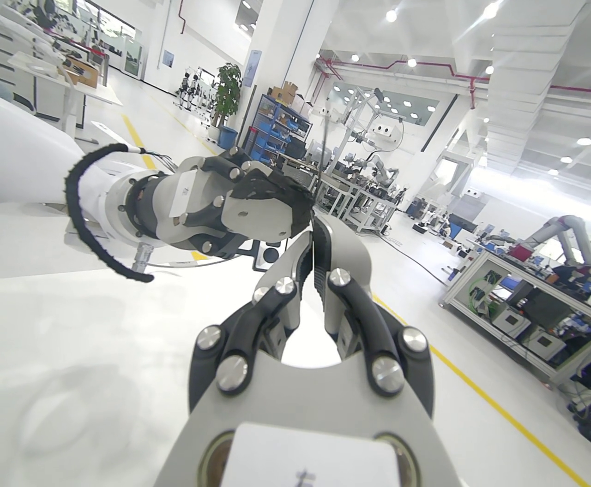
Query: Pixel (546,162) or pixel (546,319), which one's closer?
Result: Pixel (546,319) is closer.
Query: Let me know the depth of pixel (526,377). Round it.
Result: It's roughly 2.1 meters from the lens.
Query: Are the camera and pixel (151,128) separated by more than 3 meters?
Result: Yes
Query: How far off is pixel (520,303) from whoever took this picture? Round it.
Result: That's 2.5 meters.
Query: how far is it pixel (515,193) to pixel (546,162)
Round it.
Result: 0.8 meters
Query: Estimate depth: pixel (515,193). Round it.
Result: Estimated at 5.2 meters.
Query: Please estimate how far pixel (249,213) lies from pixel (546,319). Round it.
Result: Around 3.5 meters, point to point.
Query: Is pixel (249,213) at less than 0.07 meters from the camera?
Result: No
